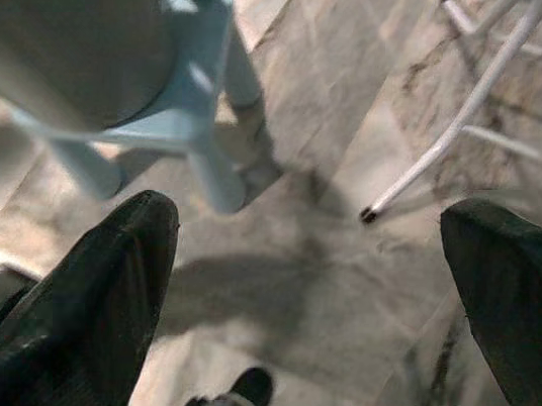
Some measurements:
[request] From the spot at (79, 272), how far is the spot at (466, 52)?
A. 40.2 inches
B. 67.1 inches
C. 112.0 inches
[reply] A
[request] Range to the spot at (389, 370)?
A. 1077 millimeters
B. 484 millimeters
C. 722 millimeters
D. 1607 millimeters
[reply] C
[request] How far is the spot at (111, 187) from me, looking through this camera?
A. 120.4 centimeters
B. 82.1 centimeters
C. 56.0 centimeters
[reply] B
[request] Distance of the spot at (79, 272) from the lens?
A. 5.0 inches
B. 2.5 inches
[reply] B
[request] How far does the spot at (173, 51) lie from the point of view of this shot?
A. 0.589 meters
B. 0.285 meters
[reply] A
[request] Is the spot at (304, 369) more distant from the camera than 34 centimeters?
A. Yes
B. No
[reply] A
